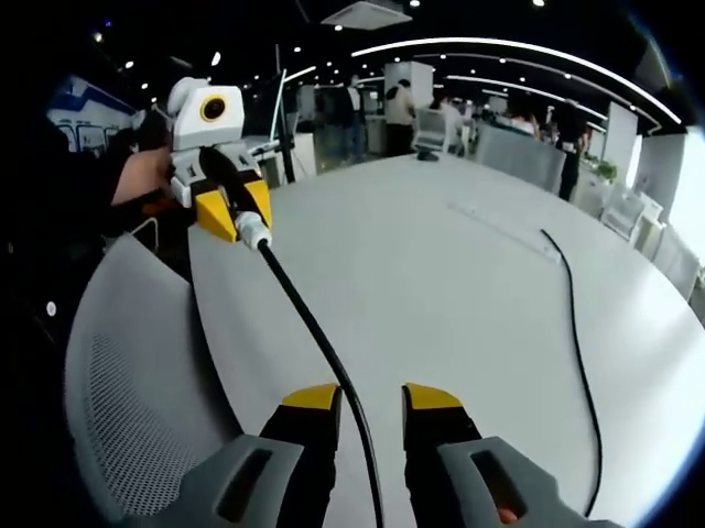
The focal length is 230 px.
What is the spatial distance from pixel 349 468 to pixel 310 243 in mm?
367

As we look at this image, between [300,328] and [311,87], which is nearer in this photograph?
[300,328]

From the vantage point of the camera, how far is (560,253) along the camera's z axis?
389 mm

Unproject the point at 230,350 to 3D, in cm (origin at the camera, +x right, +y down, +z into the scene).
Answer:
(-16.8, 9.8, 25.7)

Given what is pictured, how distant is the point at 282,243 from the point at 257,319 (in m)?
0.184

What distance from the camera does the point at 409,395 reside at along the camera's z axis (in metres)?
0.092

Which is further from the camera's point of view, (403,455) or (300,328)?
(300,328)

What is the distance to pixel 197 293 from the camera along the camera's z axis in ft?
1.106

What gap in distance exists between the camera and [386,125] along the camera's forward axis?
322.7cm

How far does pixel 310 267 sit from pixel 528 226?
1.741ft

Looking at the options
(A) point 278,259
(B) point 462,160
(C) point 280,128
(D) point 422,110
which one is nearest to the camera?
(A) point 278,259

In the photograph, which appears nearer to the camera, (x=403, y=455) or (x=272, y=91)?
(x=403, y=455)

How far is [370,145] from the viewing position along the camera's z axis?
12.459 ft

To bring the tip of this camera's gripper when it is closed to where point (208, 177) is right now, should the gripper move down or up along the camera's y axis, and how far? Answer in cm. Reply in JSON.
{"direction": "up", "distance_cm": 14.3}

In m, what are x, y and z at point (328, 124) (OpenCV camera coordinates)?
(-0.686, -3.177, 4.207)

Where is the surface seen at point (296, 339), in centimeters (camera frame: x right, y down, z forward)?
(-7.9, 8.0, 27.3)

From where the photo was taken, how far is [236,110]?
0.552 ft

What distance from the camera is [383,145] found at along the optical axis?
3.573m

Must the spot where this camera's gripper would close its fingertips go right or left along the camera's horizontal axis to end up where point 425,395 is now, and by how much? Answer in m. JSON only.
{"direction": "right", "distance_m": 0.024}

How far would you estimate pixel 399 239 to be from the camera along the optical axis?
42.9 cm

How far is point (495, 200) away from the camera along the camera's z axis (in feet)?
1.930

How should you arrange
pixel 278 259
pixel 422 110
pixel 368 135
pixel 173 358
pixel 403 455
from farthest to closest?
pixel 368 135, pixel 422 110, pixel 278 259, pixel 173 358, pixel 403 455

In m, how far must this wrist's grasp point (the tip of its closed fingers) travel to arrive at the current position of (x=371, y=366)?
0.125

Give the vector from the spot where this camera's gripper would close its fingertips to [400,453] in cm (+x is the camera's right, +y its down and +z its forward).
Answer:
(3.2, 10.5, 4.3)

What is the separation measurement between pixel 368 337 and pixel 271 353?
12.0cm

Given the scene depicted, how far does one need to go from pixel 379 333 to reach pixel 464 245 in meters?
0.252

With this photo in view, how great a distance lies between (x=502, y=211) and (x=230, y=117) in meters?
0.627
